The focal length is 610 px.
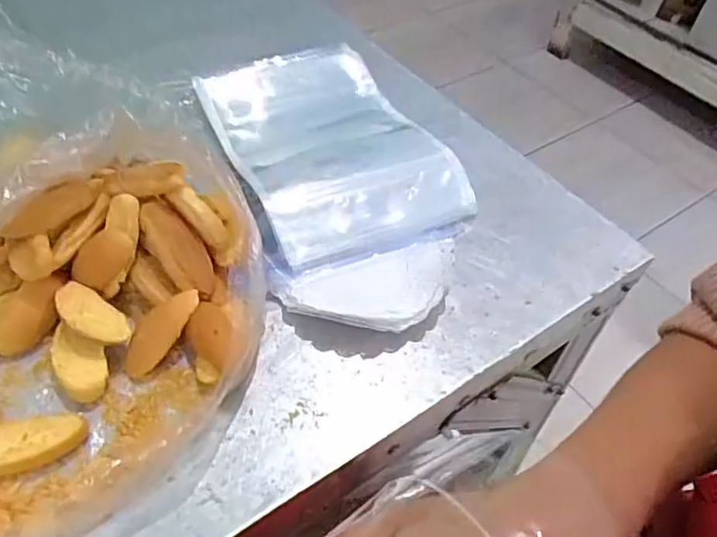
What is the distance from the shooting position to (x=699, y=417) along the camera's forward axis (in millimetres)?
328

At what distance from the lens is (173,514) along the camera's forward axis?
1.347 ft

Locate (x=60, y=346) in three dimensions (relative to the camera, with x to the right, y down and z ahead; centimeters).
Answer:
(-22.9, 6.0, 46.9)

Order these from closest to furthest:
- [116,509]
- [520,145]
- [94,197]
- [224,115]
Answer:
[116,509] → [94,197] → [224,115] → [520,145]

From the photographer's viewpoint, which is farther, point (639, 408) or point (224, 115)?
point (224, 115)

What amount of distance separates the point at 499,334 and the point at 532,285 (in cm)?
6.7

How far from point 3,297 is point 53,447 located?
0.154 m

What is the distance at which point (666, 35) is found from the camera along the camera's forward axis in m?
1.877

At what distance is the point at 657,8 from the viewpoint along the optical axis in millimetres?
1782

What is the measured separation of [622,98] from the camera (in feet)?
6.418

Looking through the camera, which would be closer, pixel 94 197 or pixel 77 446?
pixel 77 446

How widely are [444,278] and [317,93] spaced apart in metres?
0.294

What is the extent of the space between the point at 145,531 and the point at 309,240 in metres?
0.264

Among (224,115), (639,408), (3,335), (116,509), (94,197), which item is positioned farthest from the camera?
(224,115)

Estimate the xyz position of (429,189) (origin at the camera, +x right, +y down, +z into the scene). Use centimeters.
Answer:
(6.9, -7.6, 58.9)

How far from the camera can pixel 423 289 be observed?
531 millimetres

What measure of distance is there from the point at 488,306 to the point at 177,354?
0.266 metres

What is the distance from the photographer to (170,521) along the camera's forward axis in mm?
408

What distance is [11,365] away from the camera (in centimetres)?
47.6

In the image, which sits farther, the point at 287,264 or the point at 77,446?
the point at 287,264

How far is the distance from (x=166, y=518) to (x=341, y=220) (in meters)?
0.283

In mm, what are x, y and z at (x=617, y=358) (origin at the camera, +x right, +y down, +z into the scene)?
(572, 199, 1345)

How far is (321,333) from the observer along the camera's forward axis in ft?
1.658
